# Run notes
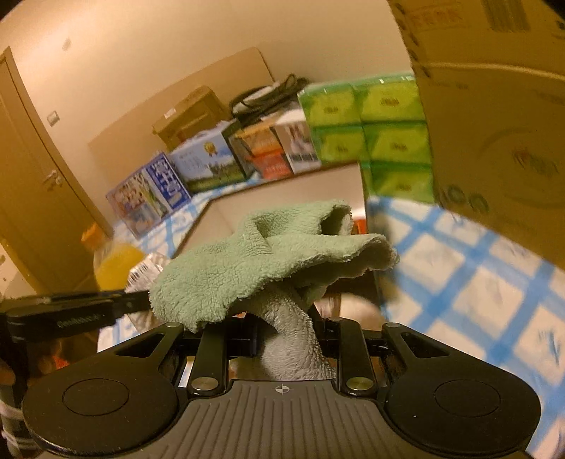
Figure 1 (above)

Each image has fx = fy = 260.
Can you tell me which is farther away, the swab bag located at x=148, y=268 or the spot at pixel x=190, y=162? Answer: The spot at pixel x=190, y=162.
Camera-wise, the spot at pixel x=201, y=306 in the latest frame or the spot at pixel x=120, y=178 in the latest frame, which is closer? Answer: The spot at pixel x=201, y=306 in the latest frame.
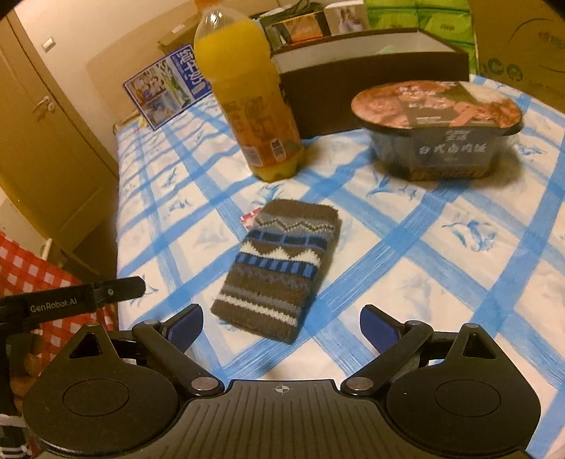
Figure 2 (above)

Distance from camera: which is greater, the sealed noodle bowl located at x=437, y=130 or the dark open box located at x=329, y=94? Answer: The dark open box.
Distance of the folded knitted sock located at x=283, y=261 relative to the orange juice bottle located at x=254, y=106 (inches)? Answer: 7.3 in.
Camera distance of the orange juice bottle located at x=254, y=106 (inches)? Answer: 11.1 in.
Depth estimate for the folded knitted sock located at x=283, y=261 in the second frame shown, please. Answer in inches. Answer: 9.8 in.
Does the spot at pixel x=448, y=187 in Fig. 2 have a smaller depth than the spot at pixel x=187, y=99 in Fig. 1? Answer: Yep.
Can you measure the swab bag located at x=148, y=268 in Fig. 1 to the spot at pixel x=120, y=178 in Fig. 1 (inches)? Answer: 64.8 in.
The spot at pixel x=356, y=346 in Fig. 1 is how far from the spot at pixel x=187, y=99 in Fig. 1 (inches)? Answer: 66.3 in.
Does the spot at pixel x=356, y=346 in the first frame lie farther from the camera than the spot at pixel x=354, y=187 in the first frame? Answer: Nope.
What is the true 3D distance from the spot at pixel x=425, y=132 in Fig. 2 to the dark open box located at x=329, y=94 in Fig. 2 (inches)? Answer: 7.2 in.
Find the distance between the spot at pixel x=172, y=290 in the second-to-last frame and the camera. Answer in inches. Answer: 3.8 in.
